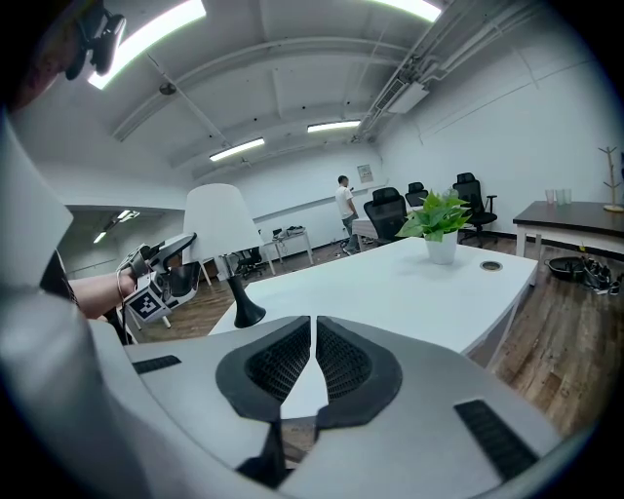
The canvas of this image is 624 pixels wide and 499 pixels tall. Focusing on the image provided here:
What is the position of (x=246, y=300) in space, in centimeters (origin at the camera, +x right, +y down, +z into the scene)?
(-18.8, 16.0, 37.9)

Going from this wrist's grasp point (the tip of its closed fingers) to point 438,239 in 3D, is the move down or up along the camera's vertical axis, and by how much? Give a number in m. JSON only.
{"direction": "up", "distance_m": 0.065}

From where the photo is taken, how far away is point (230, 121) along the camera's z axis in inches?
92.08

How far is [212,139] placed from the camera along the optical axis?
260.1 cm

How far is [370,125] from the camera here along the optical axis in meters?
3.140

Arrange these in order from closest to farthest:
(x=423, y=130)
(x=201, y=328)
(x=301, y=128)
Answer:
(x=201, y=328) → (x=423, y=130) → (x=301, y=128)

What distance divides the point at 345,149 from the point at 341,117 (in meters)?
1.300

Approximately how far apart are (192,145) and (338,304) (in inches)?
169.82

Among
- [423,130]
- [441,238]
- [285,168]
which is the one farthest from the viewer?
[285,168]

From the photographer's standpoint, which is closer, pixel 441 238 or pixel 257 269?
pixel 441 238

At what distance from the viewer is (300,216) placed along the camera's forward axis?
4.399 metres

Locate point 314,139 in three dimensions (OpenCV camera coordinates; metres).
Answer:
(0.027, -2.895, 3.620)

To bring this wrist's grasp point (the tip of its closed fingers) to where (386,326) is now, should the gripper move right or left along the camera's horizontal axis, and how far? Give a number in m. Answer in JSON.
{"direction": "right", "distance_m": 0.151}

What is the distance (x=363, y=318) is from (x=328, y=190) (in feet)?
14.398

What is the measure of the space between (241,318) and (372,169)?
5.160 m

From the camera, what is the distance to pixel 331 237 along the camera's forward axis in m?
4.573

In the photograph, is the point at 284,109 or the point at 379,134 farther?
the point at 379,134

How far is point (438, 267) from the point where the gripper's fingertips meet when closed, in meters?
0.470

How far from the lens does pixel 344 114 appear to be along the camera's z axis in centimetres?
279.6

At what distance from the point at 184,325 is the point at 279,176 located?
13.750ft

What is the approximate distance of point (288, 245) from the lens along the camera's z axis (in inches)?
174.43

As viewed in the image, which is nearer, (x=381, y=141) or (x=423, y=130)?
(x=423, y=130)

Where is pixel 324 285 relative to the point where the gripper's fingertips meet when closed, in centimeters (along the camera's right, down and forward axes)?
(4.4, 9.1, 39.8)

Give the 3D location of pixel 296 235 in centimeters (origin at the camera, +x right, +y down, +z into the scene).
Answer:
(-36.0, -18.6, 319.3)

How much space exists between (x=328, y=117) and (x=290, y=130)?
971mm

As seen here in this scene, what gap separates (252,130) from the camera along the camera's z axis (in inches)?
106.79

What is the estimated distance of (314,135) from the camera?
3585 mm
